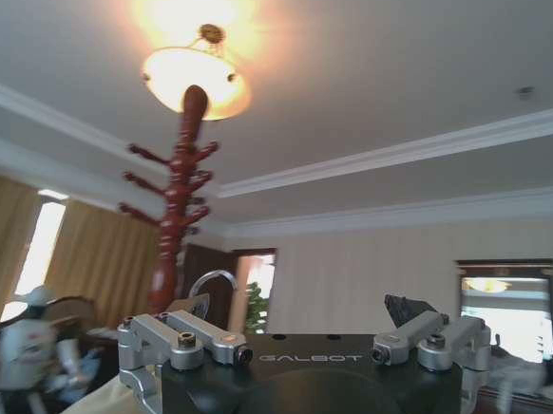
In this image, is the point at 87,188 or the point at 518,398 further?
the point at 87,188

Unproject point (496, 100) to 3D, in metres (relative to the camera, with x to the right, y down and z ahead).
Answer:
(1.376, -0.669, 2.311)

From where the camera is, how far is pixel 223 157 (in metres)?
3.699

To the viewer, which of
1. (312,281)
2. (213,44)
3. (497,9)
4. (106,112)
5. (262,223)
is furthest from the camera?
(262,223)

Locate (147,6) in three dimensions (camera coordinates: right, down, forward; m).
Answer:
(-0.673, -1.052, 1.963)

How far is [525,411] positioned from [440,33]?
2.412m

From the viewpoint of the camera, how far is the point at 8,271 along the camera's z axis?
404.1 cm

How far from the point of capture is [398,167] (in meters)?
3.104

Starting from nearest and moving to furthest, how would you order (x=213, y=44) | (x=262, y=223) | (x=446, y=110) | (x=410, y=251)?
(x=213, y=44), (x=446, y=110), (x=410, y=251), (x=262, y=223)

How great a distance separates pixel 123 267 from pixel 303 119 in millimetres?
3446

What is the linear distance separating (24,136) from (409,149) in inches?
136.47

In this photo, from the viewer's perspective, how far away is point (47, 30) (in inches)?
88.46

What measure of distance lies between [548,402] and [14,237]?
5.098m

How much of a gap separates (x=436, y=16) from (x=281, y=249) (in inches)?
143.05

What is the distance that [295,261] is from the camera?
4.778 meters

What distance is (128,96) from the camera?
2838mm

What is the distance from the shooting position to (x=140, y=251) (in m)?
5.190

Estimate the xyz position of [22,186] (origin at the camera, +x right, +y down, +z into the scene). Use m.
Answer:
(-2.924, -0.234, 4.273)

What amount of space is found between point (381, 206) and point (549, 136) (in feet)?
6.090

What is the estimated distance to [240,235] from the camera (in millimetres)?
5705

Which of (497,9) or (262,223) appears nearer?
(497,9)

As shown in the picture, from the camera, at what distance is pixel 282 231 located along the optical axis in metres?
5.120
